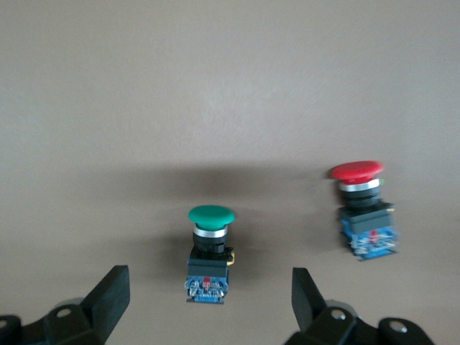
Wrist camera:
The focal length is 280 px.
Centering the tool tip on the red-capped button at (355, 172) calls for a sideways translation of 4 inches right.
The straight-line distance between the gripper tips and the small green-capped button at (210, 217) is 3 inches.
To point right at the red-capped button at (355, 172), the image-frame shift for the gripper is up.
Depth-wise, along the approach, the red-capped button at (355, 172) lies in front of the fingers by 3 inches.
